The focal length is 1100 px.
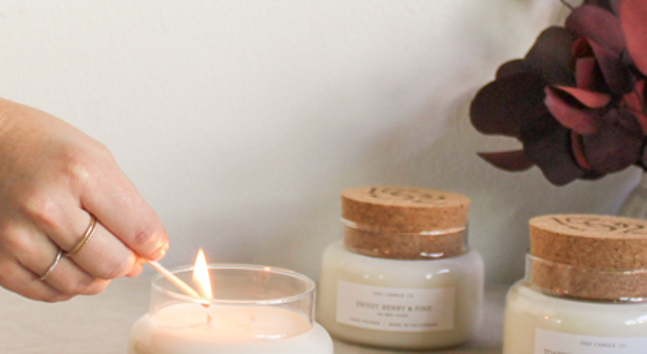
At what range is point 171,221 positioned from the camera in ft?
4.11

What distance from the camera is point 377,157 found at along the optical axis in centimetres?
124

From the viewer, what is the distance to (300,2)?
3.96 ft

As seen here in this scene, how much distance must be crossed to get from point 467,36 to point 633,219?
1.06 feet

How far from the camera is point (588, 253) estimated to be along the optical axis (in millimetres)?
872

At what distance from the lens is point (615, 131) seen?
106 cm

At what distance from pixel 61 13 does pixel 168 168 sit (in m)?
0.20

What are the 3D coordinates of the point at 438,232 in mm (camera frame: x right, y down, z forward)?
(107, 51, 1014)

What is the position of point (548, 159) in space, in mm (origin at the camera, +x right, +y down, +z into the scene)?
(224, -18, 1082)

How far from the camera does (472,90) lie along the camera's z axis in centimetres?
123

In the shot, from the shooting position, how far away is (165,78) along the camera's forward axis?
3.99 ft

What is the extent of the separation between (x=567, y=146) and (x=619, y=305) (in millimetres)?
251

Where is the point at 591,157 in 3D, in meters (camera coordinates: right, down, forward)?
(0.26, -0.02, 1.06)

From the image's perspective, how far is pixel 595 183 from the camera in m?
1.24

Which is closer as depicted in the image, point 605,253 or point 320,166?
point 605,253

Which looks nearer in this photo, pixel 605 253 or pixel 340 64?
pixel 605 253

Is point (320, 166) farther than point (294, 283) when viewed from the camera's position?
Yes

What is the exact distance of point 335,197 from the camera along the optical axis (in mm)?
1254

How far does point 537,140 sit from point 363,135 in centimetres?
22

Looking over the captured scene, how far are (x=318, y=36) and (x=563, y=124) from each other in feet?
1.01

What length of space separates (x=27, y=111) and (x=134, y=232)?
112mm
